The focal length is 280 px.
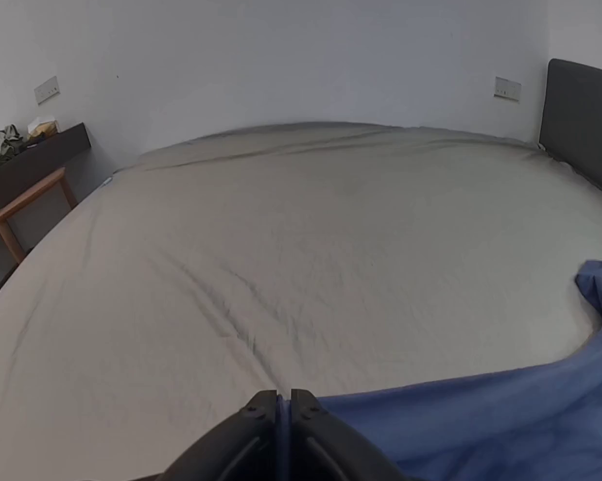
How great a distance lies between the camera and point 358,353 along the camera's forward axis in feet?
0.867

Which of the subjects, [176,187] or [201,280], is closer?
[201,280]

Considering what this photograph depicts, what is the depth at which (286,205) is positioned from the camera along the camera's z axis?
0.535m

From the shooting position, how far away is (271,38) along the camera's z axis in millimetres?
893

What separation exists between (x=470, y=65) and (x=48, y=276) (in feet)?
5.287

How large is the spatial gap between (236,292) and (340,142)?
69.4 centimetres

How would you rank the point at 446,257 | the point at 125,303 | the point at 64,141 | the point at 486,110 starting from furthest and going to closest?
the point at 486,110 > the point at 64,141 > the point at 446,257 > the point at 125,303

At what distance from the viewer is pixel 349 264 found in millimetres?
380

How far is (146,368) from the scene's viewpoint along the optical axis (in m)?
0.252

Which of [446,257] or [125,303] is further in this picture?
[446,257]

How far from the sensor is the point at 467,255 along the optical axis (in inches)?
15.16

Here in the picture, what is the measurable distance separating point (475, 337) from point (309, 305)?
0.667 feet

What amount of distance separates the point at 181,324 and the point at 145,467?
0.173 m

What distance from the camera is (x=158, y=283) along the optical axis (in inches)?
14.56

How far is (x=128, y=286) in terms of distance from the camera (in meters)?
0.366

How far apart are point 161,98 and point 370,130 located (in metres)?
0.867

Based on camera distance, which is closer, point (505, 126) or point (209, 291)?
point (209, 291)

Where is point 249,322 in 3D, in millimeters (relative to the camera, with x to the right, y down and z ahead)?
(-59, 95, 305)

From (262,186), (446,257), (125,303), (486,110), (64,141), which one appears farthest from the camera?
(486,110)

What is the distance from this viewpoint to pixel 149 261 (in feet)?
1.366

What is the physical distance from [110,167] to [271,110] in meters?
0.834

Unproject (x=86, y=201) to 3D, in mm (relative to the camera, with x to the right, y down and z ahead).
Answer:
(-691, -150, 717)

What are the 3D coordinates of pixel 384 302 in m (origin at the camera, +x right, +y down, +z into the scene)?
(0.102, 0.073, 0.319)
